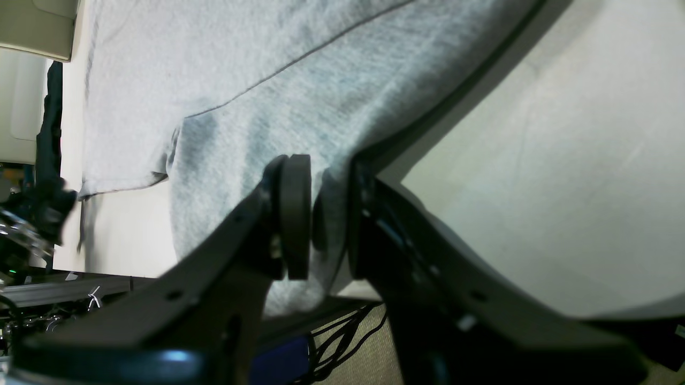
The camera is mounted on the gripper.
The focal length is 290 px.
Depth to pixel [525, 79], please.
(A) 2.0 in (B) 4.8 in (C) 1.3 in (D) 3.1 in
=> D
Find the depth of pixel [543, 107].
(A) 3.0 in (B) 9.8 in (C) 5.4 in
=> A
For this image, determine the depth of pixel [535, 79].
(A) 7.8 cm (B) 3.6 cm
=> A
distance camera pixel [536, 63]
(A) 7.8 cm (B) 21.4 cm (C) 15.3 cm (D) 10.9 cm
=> A
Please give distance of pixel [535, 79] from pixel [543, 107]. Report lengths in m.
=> 0.008 m
